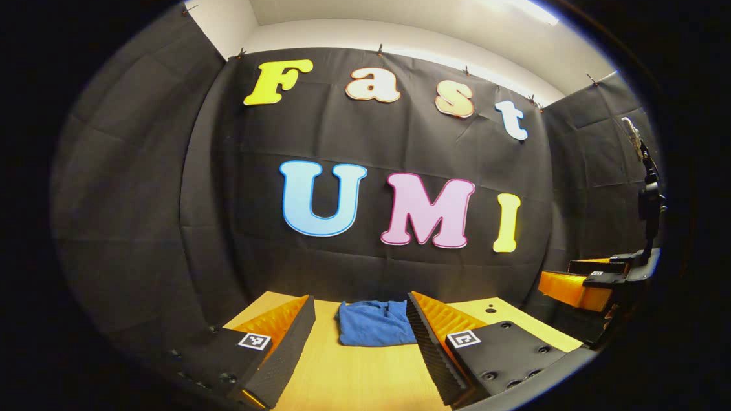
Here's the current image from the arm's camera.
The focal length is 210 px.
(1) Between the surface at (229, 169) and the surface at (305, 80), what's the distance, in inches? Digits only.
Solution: 22.7
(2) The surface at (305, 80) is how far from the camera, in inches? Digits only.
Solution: 30.2
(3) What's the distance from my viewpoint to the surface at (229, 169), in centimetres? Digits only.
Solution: 75.7
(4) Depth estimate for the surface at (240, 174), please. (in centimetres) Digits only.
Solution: 76.6
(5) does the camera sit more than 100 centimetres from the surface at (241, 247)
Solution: No.
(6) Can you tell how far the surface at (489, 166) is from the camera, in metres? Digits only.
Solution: 0.831
